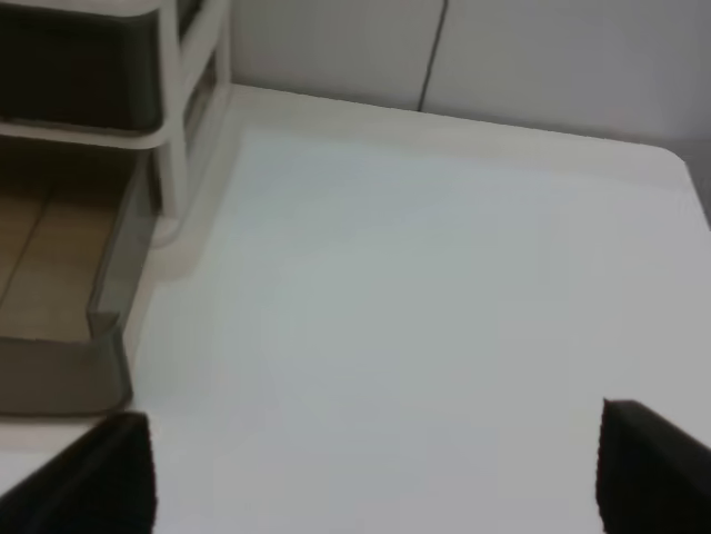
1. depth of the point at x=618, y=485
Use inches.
4.4 in
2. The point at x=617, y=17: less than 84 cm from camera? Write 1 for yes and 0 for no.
1
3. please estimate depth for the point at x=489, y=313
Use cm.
49.0 cm
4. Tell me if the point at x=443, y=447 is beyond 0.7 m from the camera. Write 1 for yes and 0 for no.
0
